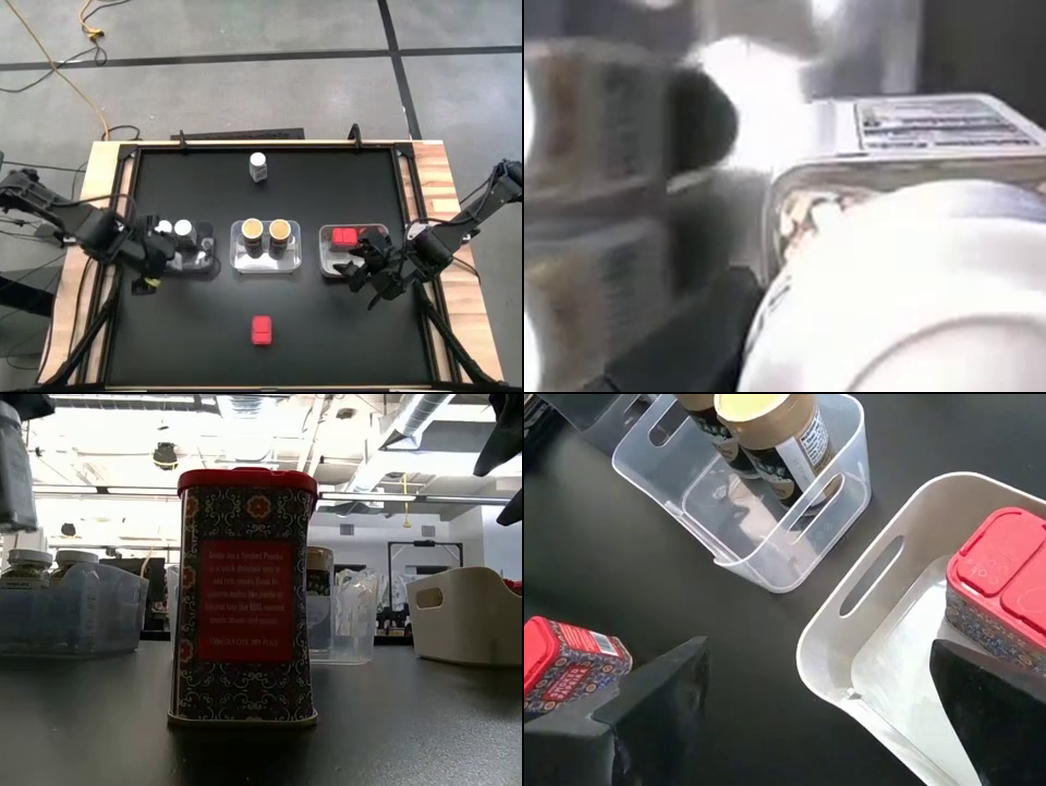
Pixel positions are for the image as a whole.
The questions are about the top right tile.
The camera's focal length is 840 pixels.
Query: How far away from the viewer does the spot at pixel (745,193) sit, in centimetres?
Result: Roughly 30 centimetres.
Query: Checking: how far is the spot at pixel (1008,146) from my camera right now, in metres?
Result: Somewhere near 0.10 metres.
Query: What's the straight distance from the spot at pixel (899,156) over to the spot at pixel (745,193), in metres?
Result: Estimated: 0.20 metres.
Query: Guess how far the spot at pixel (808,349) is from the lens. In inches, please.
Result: The spot at pixel (808,349) sits about 3 inches away.
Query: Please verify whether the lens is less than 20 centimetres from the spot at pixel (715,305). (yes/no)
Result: Yes
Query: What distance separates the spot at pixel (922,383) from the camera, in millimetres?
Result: 74 millimetres.
